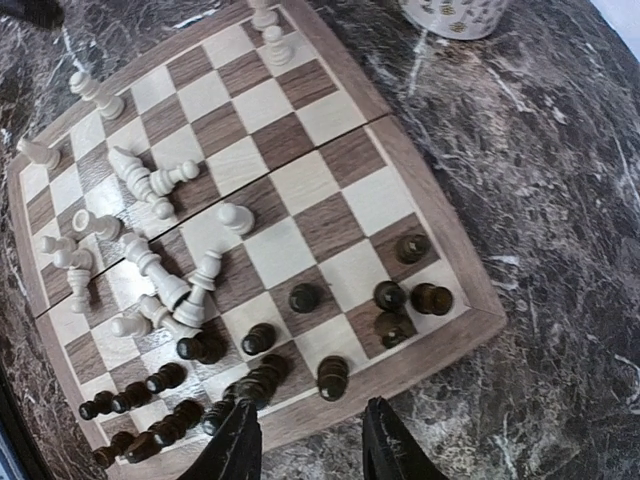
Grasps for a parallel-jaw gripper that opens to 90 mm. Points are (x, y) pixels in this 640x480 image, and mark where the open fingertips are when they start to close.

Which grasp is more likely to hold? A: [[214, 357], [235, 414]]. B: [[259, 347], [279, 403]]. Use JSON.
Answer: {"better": "B", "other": "slips"}

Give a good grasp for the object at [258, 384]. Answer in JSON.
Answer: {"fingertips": [[225, 352], [310, 395]]}

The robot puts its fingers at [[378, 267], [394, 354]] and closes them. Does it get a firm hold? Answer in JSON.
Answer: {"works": true}

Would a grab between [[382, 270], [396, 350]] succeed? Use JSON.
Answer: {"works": true}

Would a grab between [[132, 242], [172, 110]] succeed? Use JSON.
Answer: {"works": false, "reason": "blocked"}

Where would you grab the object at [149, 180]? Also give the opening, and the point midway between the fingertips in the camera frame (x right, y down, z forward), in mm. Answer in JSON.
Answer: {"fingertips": [[136, 211], [160, 157]], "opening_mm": 37, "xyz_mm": [-100, -35, 194]}

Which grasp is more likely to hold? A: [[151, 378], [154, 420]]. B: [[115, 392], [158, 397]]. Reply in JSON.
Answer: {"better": "B", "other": "slips"}

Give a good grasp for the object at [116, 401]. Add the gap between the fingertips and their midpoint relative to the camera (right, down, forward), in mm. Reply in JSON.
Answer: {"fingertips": [[116, 392], [157, 397]], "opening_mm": 32, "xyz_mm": [-106, 94, 176]}

